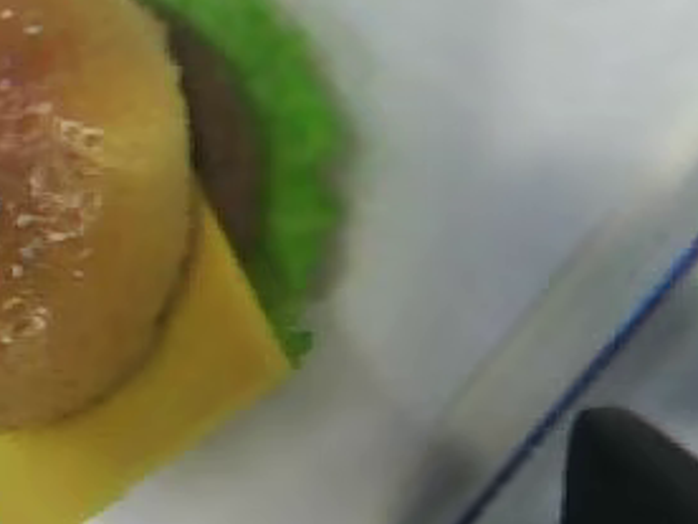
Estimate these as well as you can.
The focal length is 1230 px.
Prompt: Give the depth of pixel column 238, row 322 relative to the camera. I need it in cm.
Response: 22.3cm.

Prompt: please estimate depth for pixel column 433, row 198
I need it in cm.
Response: 25.4cm.

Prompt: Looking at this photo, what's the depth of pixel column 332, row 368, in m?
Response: 0.265m.

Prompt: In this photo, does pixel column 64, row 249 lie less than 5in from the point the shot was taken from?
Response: No.

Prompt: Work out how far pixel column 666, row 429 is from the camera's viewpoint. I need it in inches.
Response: 9.4in.

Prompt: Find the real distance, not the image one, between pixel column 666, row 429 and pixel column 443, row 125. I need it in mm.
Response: 72mm.

